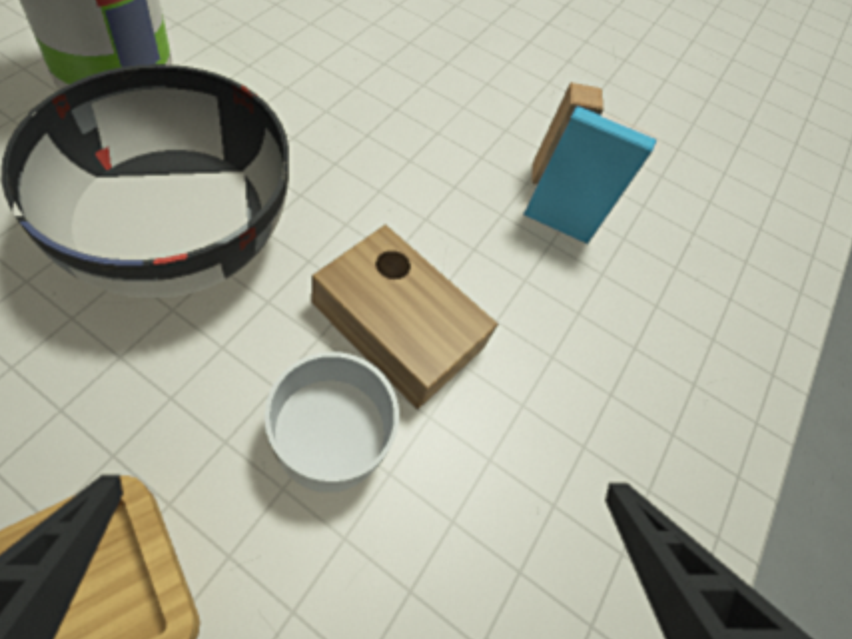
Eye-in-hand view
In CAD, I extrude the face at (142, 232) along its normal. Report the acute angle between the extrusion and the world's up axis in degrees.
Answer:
0°
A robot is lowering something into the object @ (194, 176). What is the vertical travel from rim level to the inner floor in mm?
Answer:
38 millimetres
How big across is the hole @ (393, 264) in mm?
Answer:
14 millimetres
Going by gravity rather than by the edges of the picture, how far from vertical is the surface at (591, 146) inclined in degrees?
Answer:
0°
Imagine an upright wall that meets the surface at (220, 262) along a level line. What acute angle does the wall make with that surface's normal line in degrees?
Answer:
84°
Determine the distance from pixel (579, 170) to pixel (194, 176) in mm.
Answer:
171 millimetres
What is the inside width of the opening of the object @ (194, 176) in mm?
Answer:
100 millimetres
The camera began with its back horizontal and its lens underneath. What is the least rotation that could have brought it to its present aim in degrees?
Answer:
32°
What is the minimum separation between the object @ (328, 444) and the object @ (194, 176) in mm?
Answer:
45 millimetres
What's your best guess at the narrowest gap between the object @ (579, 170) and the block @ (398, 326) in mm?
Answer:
69 millimetres
